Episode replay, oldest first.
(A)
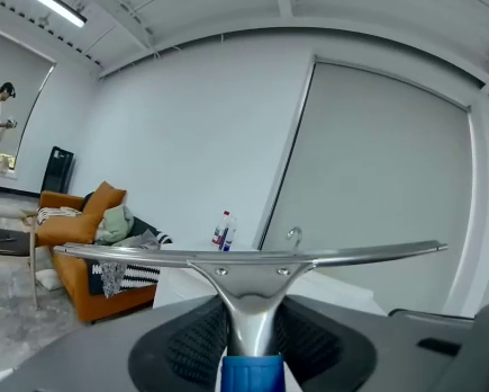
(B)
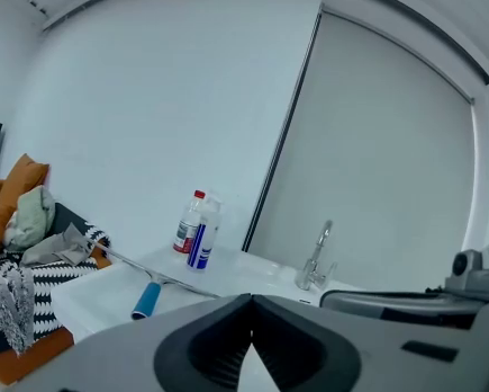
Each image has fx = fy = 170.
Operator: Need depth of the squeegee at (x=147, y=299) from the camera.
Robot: roughly 0.238m
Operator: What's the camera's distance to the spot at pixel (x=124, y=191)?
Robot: roughly 0.706m
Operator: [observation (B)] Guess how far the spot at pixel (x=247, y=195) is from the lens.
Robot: roughly 0.639m
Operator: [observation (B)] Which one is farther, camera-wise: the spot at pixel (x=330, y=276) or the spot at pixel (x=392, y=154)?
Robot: the spot at pixel (x=392, y=154)
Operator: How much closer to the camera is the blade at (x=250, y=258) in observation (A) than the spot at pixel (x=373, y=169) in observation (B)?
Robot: 0.622m
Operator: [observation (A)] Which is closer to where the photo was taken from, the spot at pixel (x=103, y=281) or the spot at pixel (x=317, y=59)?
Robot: the spot at pixel (x=103, y=281)
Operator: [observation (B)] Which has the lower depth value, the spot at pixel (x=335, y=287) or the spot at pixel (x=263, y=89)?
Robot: the spot at pixel (x=335, y=287)
